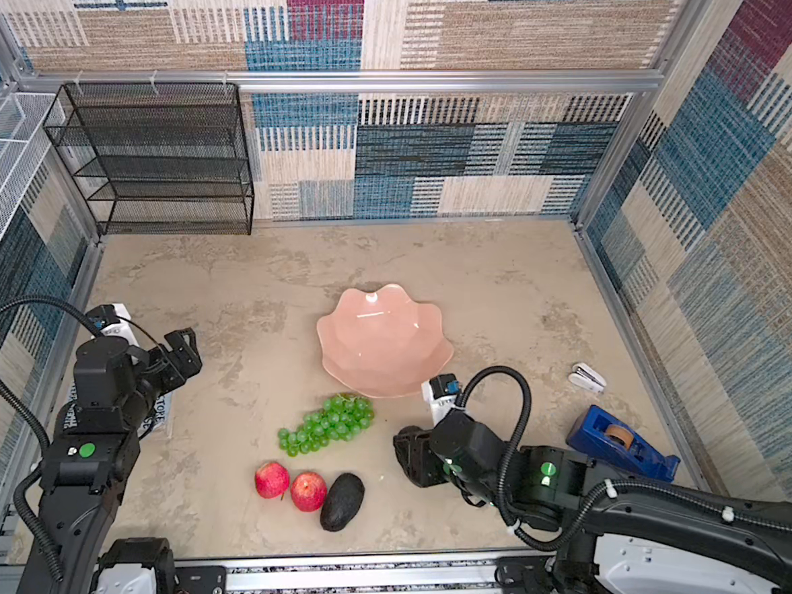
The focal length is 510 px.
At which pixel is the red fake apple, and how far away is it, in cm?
(309, 490), 79.5 cm
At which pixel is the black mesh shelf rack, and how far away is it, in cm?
(146, 158), 113.2 cm
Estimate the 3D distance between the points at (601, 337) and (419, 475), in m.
0.568
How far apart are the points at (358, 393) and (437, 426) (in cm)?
28.1
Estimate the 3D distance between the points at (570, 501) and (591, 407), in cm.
38.6
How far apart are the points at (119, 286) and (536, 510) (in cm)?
92.1
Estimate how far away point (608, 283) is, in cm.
117.3
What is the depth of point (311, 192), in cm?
120.1
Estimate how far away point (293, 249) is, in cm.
119.2
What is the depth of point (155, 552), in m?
0.659
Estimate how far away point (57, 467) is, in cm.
51.6
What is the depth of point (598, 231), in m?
1.217
